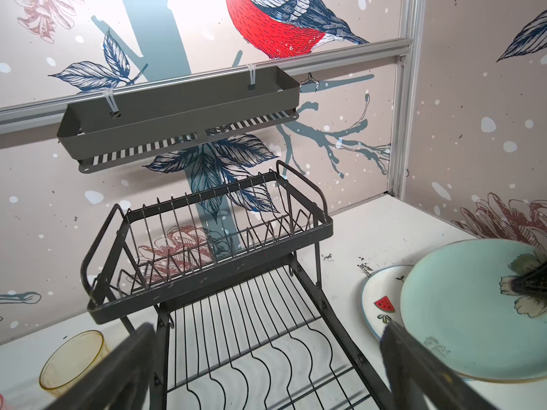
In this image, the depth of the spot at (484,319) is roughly 32 cm.
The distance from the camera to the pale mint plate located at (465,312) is 34 cm.
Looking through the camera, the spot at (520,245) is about 33 cm away.
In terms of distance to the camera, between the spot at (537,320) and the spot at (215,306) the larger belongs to the spot at (215,306).
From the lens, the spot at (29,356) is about 46 cm away.
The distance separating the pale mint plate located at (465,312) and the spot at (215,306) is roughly 42 cm.
